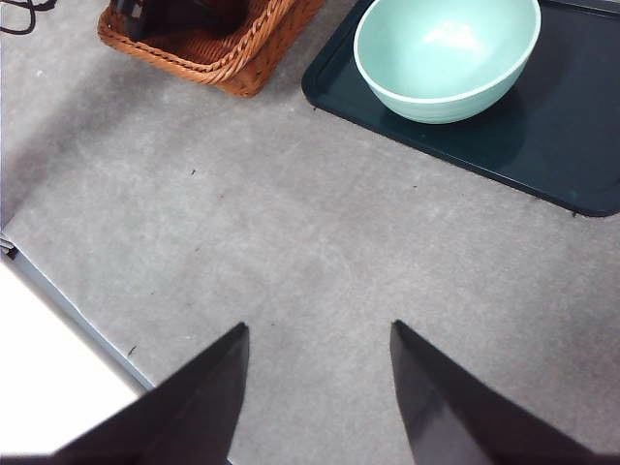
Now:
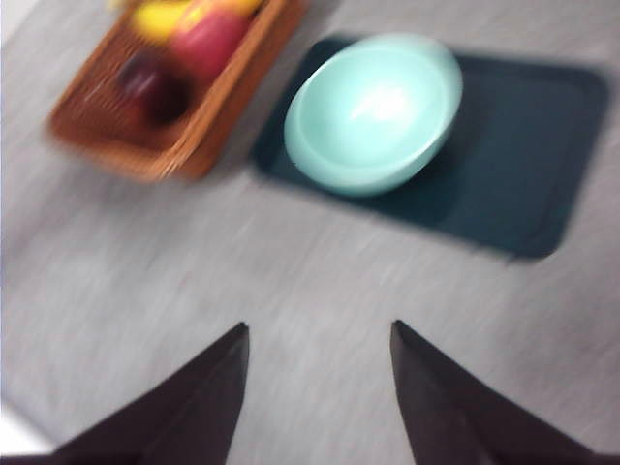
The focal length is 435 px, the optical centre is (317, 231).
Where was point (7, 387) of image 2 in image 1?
[38, 275]
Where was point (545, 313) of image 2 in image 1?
[607, 269]
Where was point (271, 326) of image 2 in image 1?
[309, 248]
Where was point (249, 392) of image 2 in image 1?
[278, 308]
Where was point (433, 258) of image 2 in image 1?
[491, 199]
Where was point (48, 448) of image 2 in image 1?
[73, 336]
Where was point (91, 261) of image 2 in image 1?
[133, 164]
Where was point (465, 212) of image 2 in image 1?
[534, 156]
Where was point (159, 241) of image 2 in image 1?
[203, 152]
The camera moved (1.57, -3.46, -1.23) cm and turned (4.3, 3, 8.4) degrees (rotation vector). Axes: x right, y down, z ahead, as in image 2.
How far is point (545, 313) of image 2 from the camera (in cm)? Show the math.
Same point in image 1: (607, 269)
Lens distortion: small
With the camera's turn undone = (607, 269) rotated by (-4.3, -3, -8.4) degrees = (581, 260)
Shift in y = 260 - 313 = -53 px
Pixels from centre = 260 - 231 = 29 px
Depth = (focal length × move down - pixels from centre × move ahead) / shift = (435 × (-3.46) - 29 × (-1.23)) / (-53) = (-1505.1 - (-35.67)) / (-53) = -1469.43 / (-53) = 27.7 cm
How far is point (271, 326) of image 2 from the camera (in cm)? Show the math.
Same point in image 1: (309, 248)
Lens distortion: small
With the camera's turn undone = (309, 248) rotated by (-4.3, -3, -8.4) degrees = (291, 283)
Shift in y = 283 - 326 = -43 px
Pixels from centre = 283 - 231 = 52 px
Depth = (focal length × move down - pixels from centre × move ahead) / shift = (435 × (-3.46) - 52 × (-1.23)) / (-43) = (-1505.1 - (-63.96)) / (-43) = -1441.14 / (-43) = 33.5 cm
